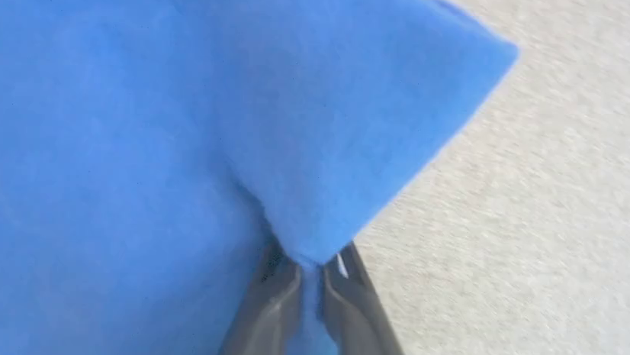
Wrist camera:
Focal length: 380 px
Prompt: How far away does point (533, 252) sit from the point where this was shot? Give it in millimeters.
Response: I'd estimate 192 millimeters.

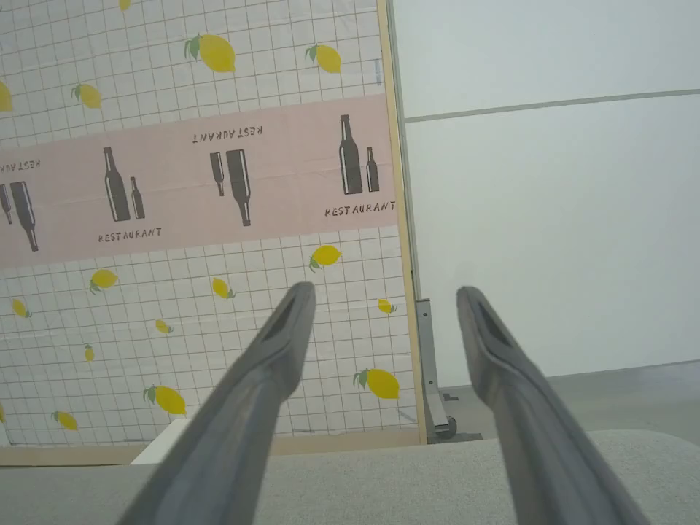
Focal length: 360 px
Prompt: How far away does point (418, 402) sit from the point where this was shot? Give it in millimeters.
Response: I'd estimate 946 millimeters.

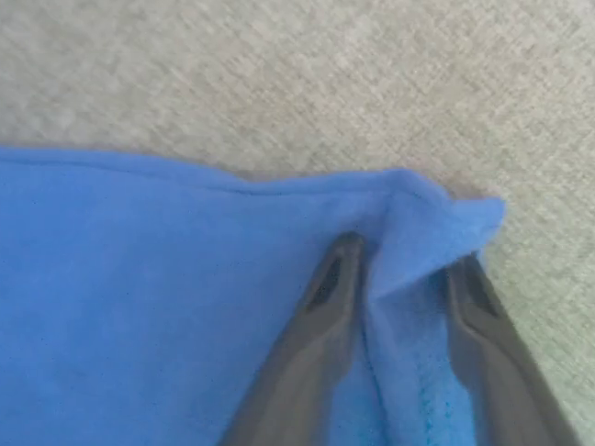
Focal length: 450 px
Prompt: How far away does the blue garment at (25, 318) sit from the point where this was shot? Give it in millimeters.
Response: I'd estimate 95 millimeters.

